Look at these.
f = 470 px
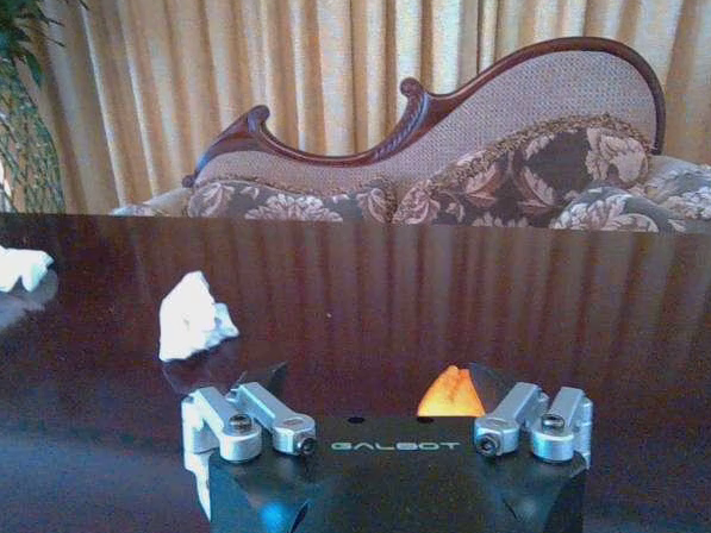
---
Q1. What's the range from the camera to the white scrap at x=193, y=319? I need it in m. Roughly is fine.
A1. 0.3 m.

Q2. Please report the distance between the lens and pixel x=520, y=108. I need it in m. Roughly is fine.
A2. 1.5 m.

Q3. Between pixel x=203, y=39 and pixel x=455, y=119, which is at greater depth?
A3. Pixel x=203, y=39.

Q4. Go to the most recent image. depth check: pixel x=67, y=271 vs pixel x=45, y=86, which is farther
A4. Pixel x=45, y=86.

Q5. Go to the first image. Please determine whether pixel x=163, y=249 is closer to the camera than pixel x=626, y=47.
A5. Yes.

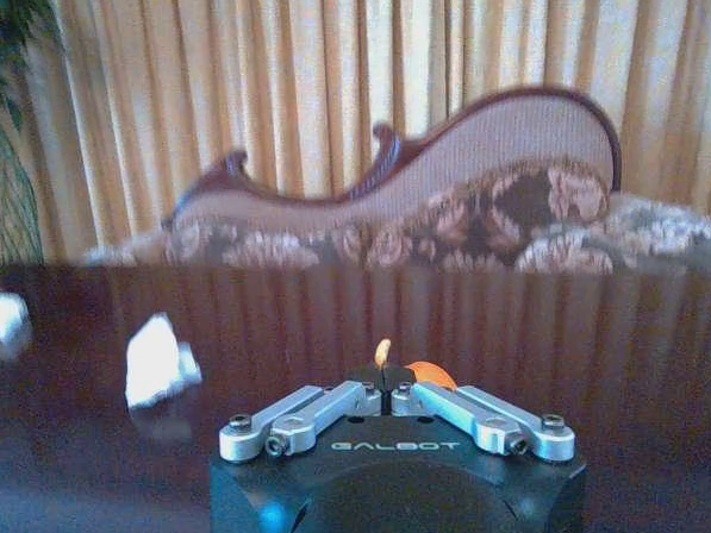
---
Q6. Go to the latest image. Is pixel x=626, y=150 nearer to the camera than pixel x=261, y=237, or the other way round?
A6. Pixel x=261, y=237.

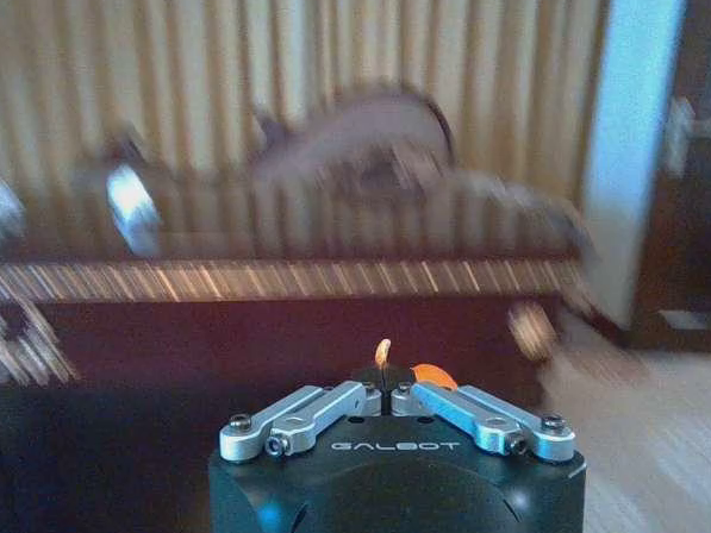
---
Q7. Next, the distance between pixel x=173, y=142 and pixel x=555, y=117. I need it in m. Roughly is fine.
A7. 2.0 m.

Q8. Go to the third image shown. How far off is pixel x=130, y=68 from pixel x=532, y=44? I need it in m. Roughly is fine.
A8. 2.0 m.

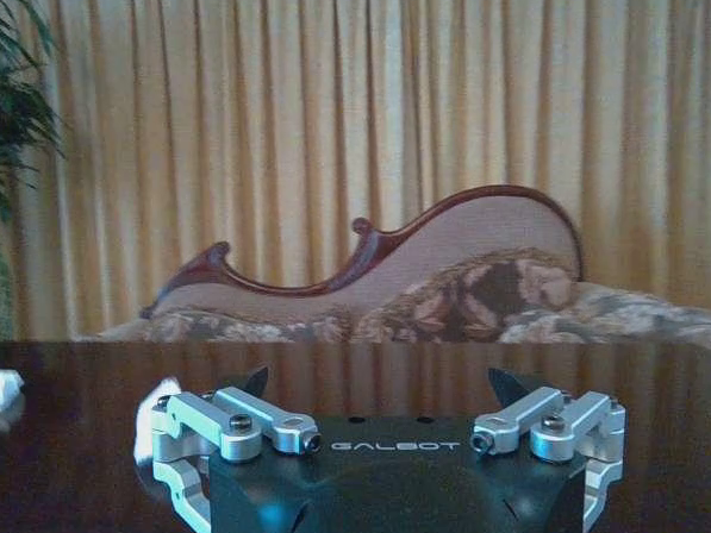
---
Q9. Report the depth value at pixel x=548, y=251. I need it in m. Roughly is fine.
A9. 1.6 m.

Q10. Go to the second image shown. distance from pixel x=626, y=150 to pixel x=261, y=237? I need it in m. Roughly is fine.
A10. 1.6 m.

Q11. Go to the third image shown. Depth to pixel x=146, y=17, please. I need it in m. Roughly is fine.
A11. 2.2 m.

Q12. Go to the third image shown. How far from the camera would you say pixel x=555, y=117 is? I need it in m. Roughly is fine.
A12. 2.4 m.

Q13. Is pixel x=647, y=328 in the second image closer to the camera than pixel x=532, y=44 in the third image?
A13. Yes.

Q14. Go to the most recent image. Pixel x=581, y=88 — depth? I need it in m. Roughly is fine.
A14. 2.1 m.

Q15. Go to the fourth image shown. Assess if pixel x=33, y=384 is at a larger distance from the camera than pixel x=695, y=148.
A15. No.

